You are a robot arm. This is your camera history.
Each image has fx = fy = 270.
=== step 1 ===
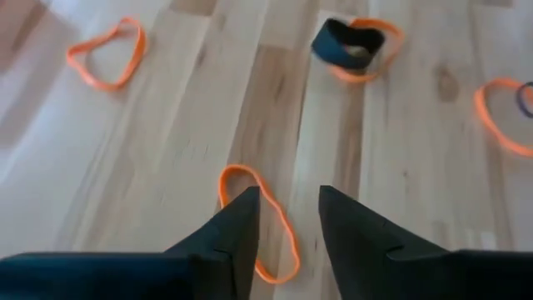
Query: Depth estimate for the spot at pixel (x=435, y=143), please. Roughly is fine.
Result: 7 inches.
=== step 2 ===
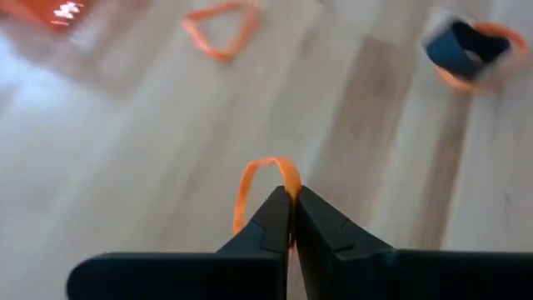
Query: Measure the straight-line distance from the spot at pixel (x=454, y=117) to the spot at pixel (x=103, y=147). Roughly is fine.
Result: 10 inches.
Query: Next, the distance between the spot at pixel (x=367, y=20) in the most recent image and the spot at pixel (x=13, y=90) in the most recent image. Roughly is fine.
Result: 11 inches.
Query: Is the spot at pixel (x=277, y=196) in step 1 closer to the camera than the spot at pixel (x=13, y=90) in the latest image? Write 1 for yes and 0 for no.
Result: 1
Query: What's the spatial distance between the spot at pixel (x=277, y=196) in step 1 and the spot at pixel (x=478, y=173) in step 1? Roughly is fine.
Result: 5 inches.
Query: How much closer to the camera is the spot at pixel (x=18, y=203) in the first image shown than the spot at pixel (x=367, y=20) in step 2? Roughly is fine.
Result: 2 inches.
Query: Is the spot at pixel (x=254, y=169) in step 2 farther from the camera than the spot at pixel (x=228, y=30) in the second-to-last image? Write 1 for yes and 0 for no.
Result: 0
